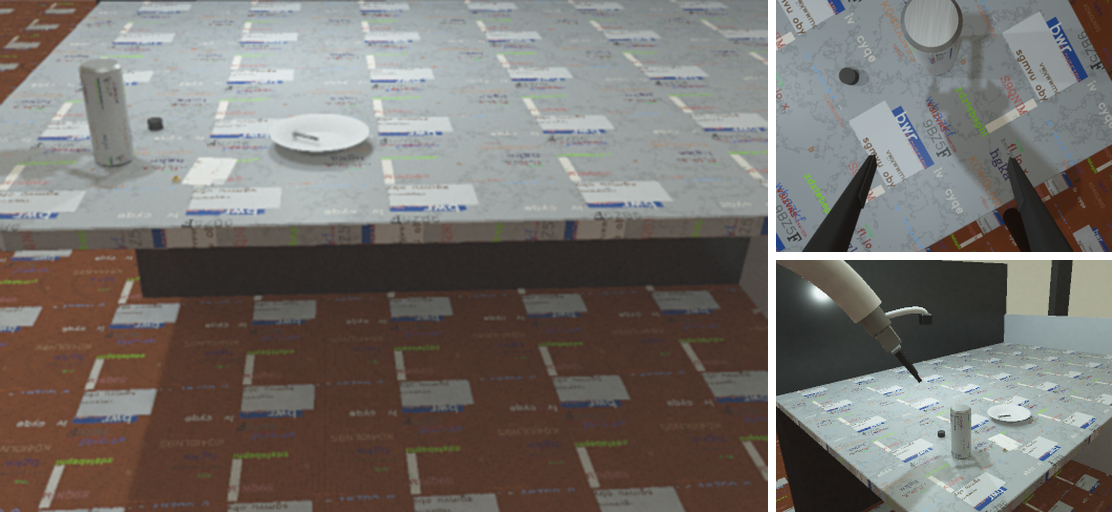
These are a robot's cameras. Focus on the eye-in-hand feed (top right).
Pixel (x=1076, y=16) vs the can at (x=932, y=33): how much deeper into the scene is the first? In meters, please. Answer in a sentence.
That's about 0.131 meters.
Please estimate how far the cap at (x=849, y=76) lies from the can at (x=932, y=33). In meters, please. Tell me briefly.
About 0.168 meters.
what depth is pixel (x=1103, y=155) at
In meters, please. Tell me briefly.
Around 1.152 meters.
